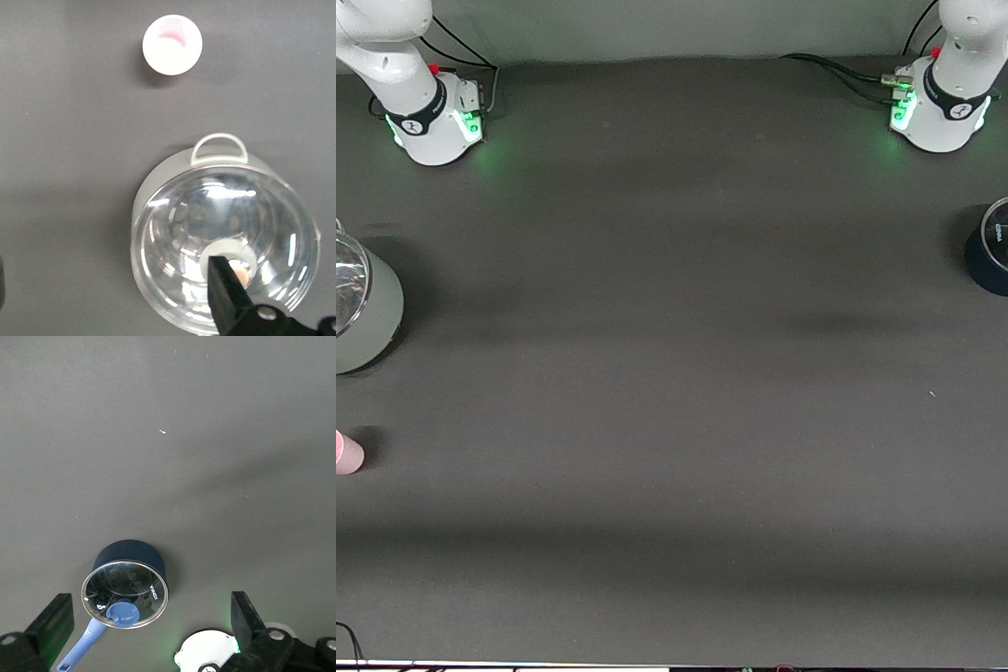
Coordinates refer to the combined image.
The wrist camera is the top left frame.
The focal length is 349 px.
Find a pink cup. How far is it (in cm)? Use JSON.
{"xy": [171, 44], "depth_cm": 52.4}
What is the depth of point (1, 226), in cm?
60.5
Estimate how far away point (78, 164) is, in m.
0.577
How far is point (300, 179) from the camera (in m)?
0.560
